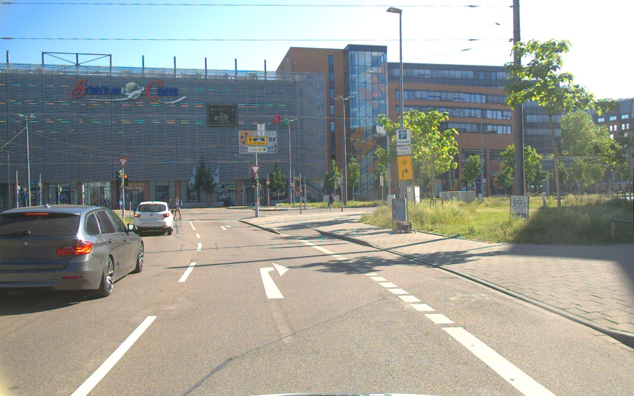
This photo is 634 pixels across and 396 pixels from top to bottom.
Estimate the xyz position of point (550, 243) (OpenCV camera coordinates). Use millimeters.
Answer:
(6334, 1273, 14808)

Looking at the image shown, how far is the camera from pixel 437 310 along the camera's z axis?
23.3 feet

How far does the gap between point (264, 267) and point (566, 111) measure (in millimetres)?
10619

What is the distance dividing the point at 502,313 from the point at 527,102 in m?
12.2

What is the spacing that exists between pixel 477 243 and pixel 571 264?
4.96 meters

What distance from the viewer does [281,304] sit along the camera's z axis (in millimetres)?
7662

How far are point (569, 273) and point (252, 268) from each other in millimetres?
6394

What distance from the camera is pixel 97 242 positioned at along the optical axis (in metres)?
7.85

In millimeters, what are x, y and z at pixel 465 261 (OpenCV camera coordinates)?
(3235, 1451, 12079)

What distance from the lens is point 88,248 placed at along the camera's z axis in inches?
298

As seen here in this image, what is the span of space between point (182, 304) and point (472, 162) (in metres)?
68.7

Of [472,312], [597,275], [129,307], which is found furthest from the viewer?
[597,275]

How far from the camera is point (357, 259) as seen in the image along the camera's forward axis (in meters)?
13.3

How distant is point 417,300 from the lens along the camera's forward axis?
789cm

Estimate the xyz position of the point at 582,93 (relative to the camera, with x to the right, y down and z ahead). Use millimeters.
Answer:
(8033, -2985, 16421)

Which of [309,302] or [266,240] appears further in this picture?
[266,240]

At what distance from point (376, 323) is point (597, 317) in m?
2.78

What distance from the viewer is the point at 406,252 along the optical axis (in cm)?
1459

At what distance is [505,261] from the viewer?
11.6 meters

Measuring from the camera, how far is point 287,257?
13.8 meters

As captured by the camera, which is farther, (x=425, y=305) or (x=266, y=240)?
(x=266, y=240)

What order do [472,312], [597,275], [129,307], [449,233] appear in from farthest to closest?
[449,233]
[597,275]
[129,307]
[472,312]

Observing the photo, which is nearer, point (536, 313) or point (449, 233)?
point (536, 313)
